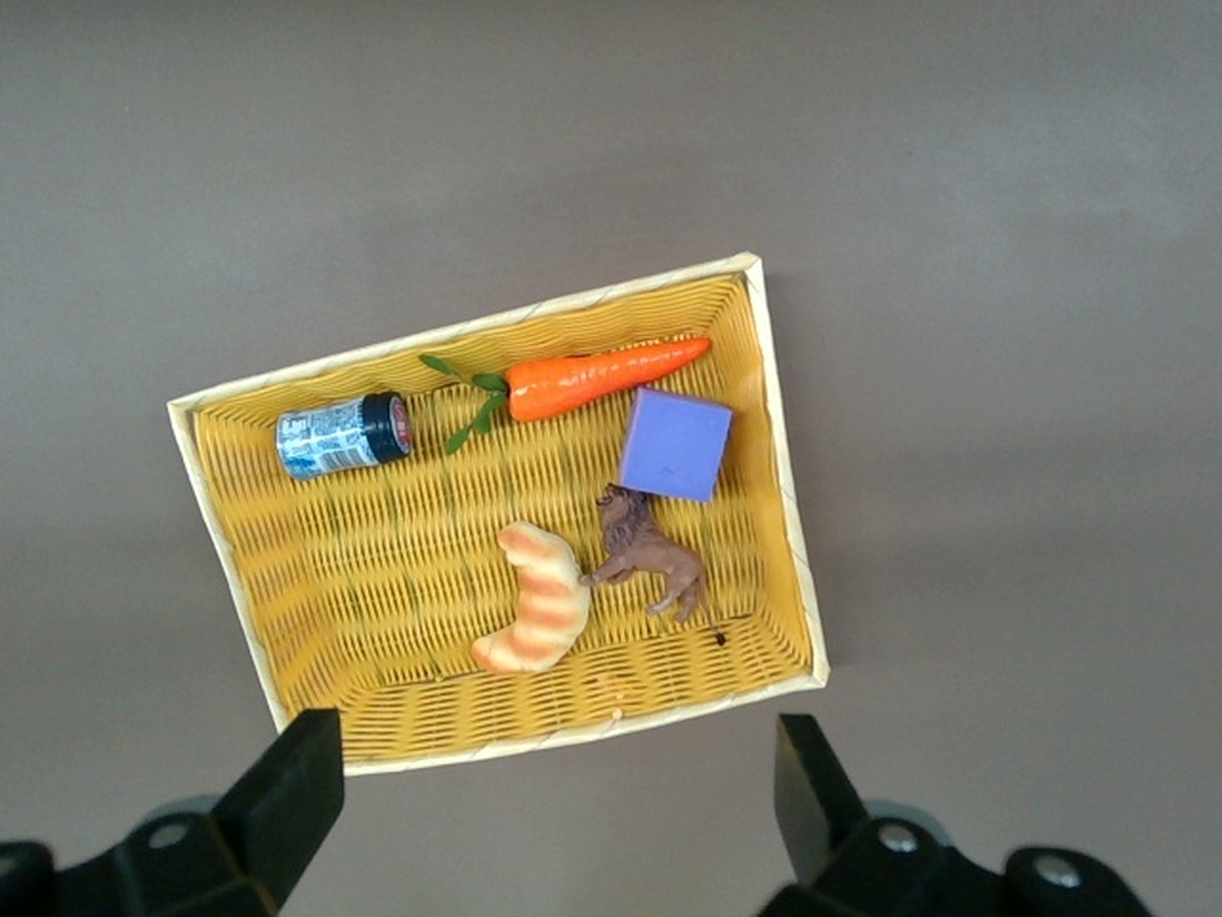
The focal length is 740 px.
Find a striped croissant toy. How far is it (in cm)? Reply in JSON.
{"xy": [554, 602], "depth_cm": 51.8}
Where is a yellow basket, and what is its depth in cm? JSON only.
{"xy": [367, 574], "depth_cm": 55.5}
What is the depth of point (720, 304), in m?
0.486
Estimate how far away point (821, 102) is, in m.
0.496
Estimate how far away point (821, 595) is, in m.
0.552
